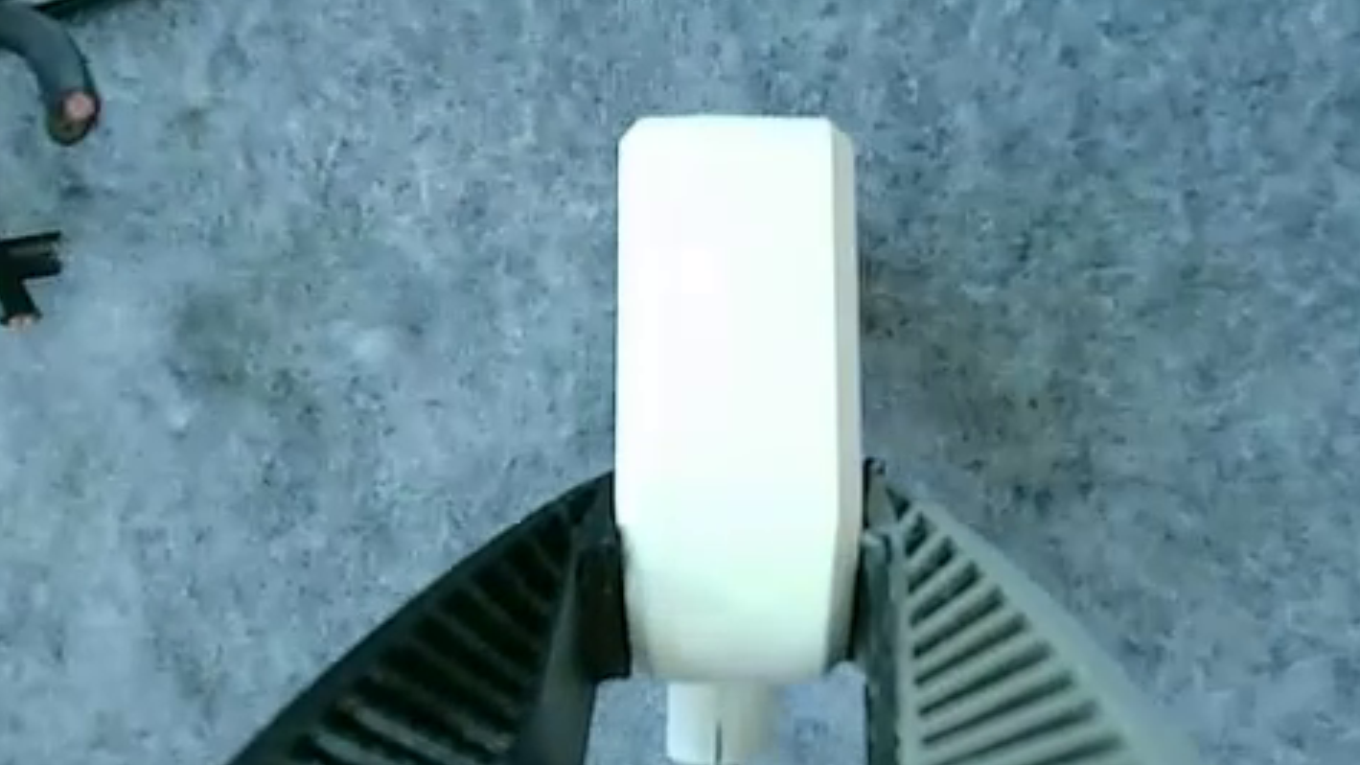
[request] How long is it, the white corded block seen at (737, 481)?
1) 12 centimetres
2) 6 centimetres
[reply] 2
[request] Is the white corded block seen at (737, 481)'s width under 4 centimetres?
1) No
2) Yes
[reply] 2
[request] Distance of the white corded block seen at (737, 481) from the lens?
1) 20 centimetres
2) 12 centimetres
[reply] 2
